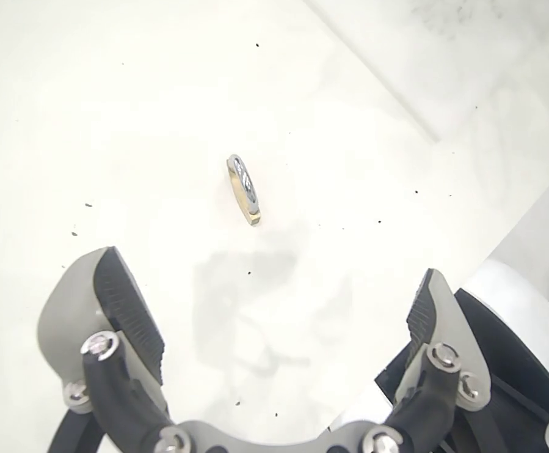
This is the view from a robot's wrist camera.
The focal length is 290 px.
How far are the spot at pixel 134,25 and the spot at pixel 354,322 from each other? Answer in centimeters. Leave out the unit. 29
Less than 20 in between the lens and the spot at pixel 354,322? yes
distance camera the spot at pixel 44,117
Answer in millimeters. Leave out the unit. 219
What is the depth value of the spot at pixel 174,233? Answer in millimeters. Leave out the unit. 223
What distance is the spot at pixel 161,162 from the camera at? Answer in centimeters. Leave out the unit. 23
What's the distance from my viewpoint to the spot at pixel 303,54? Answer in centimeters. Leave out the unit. 25
